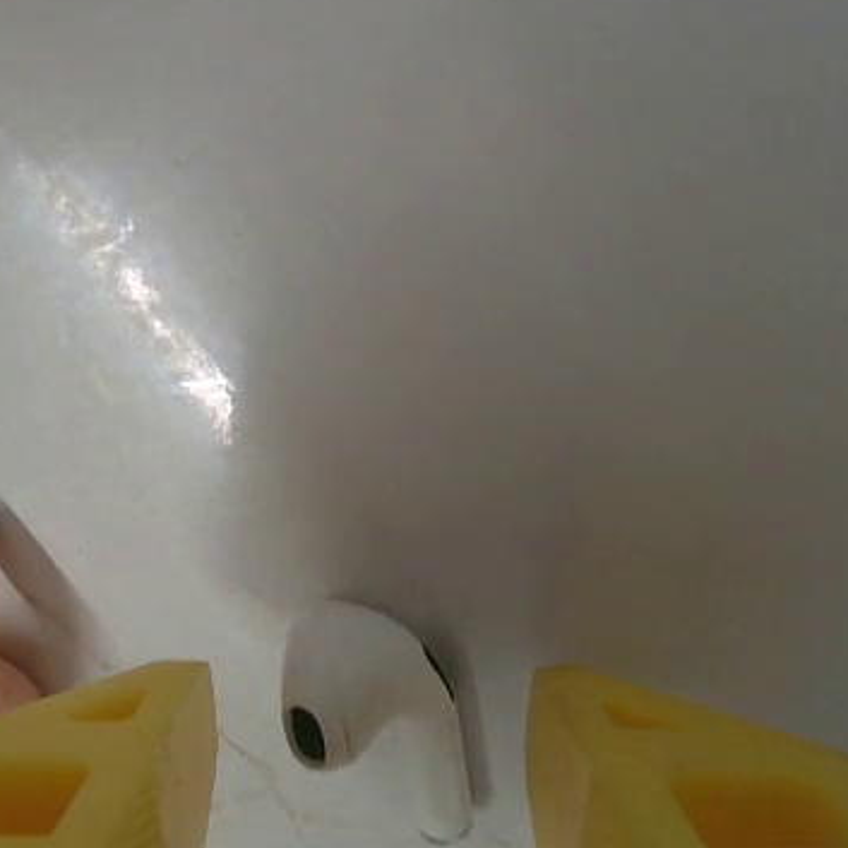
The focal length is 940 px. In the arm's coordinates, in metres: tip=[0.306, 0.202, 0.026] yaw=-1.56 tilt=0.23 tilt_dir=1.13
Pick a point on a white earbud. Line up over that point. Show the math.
White earbud: at (368, 719)
Spot straight below the gripper: (371, 705)
Error right in the picture ≈ 0.000 m
Error up in the picture ≈ 0.000 m
Picture right, in the arm's axes = (cos(yaw), sin(yaw)) = (cos(-1.56), sin(-1.56)) = (0.011, -1.000)
Picture up, in the arm's axes = (-sin(yaw), cos(yaw)) = (1.000, 0.011)
Move = error right × picture right + error up × picture up = 0.000 × (0.011, -1.000) + 0.000 × (1.000, 0.011) = (0.000, 0.000) m
Target = tip + move = (0.306, 0.202) + (0.000, 0.000) = (0.306, 0.202) m
Distance to move = √(0.000² + 0.000²) = 0.000 m
Lined up before the move (within 0.02 m)? 0.000 < 0.02, so yes
